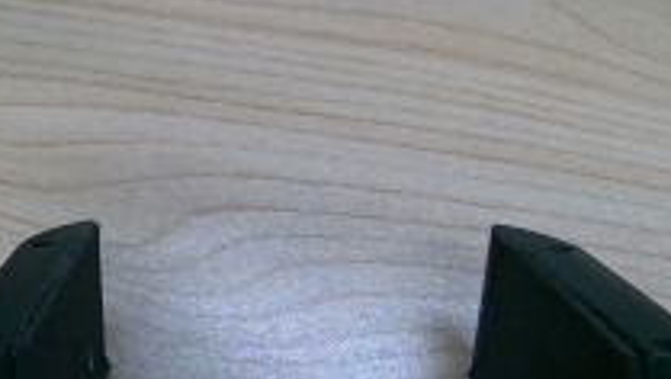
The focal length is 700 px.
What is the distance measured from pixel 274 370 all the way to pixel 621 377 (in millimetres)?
53

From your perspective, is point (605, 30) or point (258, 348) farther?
point (605, 30)

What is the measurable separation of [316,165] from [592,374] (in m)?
0.067

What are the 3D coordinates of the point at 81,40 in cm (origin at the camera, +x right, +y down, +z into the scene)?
(-5.2, -3.1, 13.8)

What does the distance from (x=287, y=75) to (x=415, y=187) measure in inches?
1.36

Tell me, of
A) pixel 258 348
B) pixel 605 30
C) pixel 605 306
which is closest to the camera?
pixel 605 306

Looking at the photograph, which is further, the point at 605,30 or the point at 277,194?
the point at 605,30

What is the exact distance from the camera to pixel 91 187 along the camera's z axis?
0.120 meters

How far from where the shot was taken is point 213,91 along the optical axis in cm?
13.5

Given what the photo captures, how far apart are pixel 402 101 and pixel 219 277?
52 mm

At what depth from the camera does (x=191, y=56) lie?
0.458 ft

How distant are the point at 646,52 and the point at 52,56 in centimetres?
12.1

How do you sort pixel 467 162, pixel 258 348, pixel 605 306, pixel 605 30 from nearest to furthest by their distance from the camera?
pixel 605 306, pixel 258 348, pixel 467 162, pixel 605 30

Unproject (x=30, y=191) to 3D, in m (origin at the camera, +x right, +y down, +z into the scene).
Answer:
(-0.054, 0.000, 0.117)

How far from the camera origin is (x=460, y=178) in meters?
0.131

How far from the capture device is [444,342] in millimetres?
113

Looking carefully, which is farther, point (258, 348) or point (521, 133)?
point (521, 133)

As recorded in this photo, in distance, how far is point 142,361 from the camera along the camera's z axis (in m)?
0.104

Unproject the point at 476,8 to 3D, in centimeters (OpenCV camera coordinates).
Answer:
(2.9, -3.8, 15.7)

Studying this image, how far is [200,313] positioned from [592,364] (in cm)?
5.9

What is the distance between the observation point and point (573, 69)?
15.0 cm

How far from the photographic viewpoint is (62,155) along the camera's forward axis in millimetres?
122

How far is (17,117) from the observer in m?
0.126
